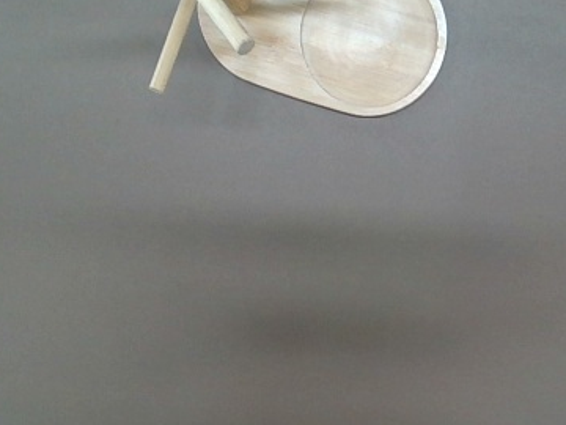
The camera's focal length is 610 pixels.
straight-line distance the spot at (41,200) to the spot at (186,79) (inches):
7.0
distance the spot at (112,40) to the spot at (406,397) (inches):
17.0
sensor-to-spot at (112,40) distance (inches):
22.3
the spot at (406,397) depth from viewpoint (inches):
23.2
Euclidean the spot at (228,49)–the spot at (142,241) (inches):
7.6
